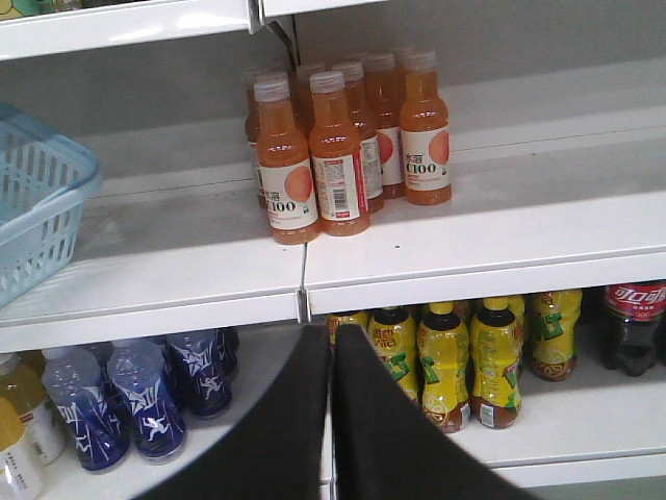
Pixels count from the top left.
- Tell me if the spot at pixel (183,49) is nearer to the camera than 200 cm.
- Yes
